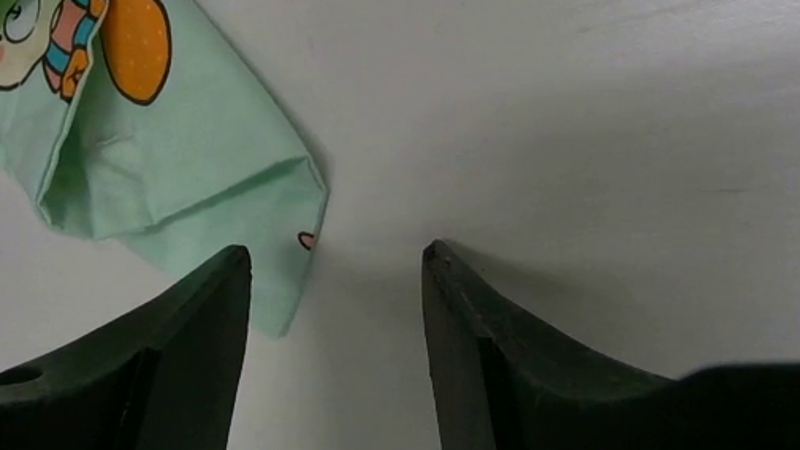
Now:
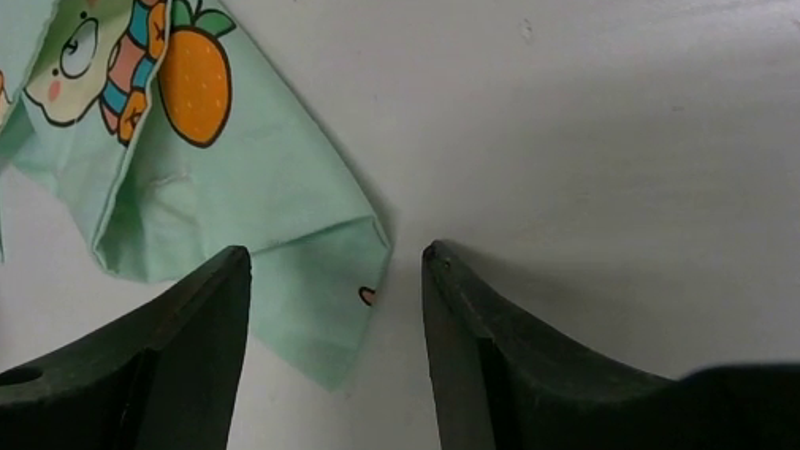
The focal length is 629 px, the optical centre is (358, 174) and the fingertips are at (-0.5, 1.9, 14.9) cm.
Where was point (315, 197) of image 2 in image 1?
[251, 142]
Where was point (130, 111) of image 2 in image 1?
[72, 69]
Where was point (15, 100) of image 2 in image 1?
out of view
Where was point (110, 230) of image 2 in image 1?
[53, 186]
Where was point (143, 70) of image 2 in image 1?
[84, 28]
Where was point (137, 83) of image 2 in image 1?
[78, 41]
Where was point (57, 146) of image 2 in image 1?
[2, 110]
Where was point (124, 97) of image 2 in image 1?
[66, 56]
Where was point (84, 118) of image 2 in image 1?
[28, 80]
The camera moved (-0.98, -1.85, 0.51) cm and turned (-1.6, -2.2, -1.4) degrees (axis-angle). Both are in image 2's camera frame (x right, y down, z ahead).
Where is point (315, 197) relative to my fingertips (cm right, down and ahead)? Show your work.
In image 1: (251, 142)
Lens distortion: small
Without the rotation = (251, 142) rotated by (1.6, 2.2, 1.4) degrees = (277, 122)
Parallax in y = 122 - 197 = -75 px
Pixels from centre = 122 - 174 = -52 px
Depth = (focal length · move down - pixels from centre · move ahead) / parallax = (629 · (-1.85) - (-52) · 0.51) / (-75) = (-1163.65 - (-26.52)) / (-75) = -1137.13 / (-75) = 15.2 cm
Right of the camera = (x - centre x) · depth / focal length = (315 - 358) · 15.2 / 629 = -1.0 cm
Down from the camera = (y - centre y) · depth / focal length = (197 - 174) · 15.2 / 629 = 0.6 cm
Offset = (right, down, depth) - fingertips = (-1.0, 0.6, 15.2) - (-0.5, 1.9, 14.9) = (-0.5, -1.3, 0.3) cm
Between the fingers? maybe
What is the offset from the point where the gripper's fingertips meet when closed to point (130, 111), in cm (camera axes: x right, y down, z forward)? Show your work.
In image 1: (72, 69)
Lens distortion: small
Without the rotation = (72, 69) rotated by (1.6, 2.2, 1.4) degrees = (102, 46)
Parallax in y = 46 - 111 = -65 px
Pixels from centre = 46 - 174 = -128 px
Depth = (focal length · move down - pixels from centre · move ahead) / parallax = (629 · (-1.85) - (-128) · 0.51) / (-65) = (-1163.65 - (-65.28)) / (-65) = -1098.37 / (-65) = 16.9 cm
Right of the camera = (x - centre x) · depth / focal length = (130 - 358) · 16.9 / 629 = -6.1 cm
Down from the camera = (y - centre y) · depth / focal length = (111 - 174) · 16.9 / 629 = -1.7 cm
Offset = (right, down, depth) - fingertips = (-6.1, -1.7, 16.9) - (-0.5, 1.9, 14.9) = (-5.6, -3.6, 2.0) cm
Between the fingers? no
